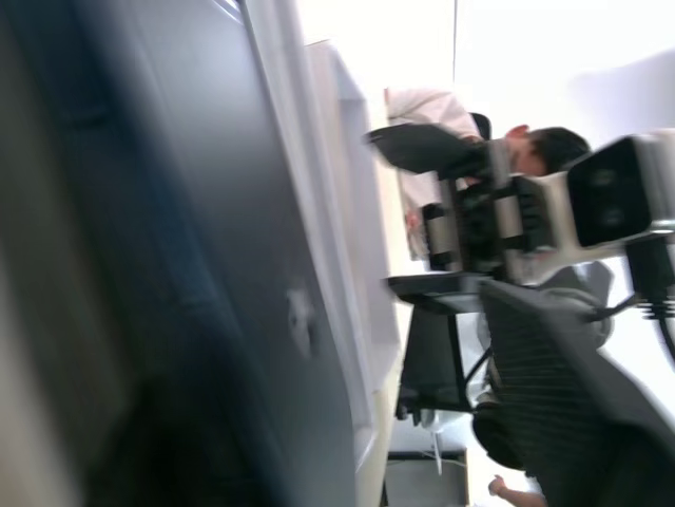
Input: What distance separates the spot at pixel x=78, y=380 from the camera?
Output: About 74 millimetres from the camera.
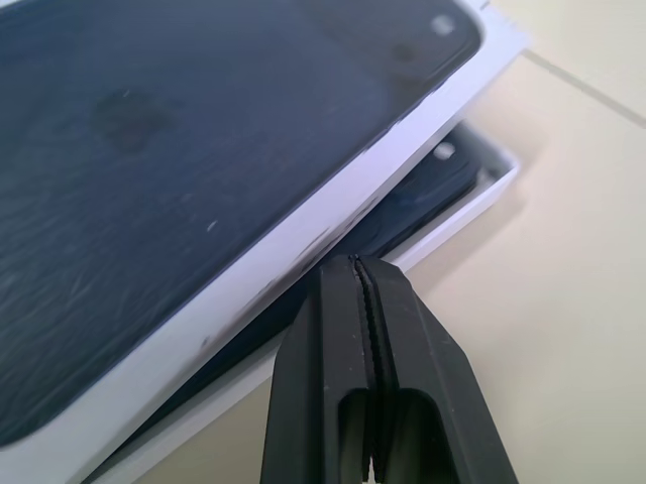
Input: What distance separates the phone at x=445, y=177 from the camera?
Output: About 131 millimetres from the camera.
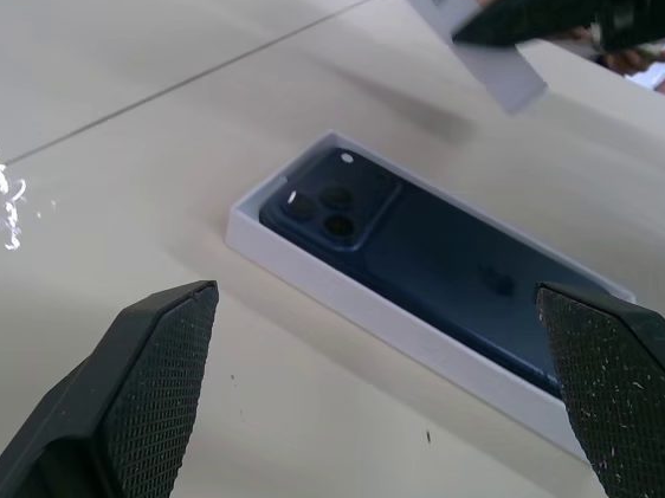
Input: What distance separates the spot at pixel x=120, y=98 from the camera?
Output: About 239 millimetres from the camera.
